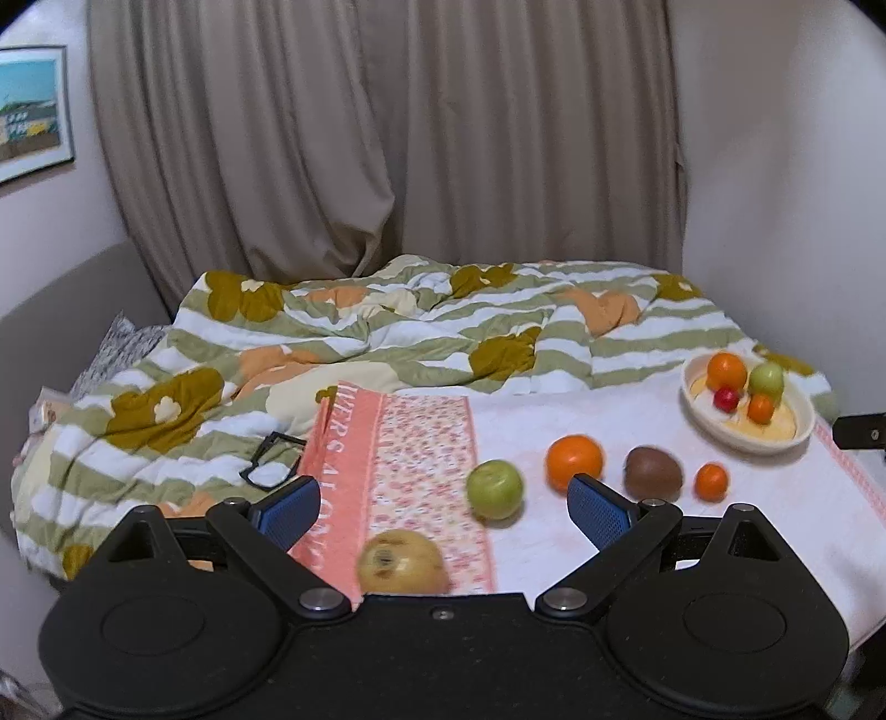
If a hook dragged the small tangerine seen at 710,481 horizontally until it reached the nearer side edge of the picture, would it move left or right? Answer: right
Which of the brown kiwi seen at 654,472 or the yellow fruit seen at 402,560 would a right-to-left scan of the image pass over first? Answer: the brown kiwi
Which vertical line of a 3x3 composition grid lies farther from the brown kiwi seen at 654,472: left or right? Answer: left
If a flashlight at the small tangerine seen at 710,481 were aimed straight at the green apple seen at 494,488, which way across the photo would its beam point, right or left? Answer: left
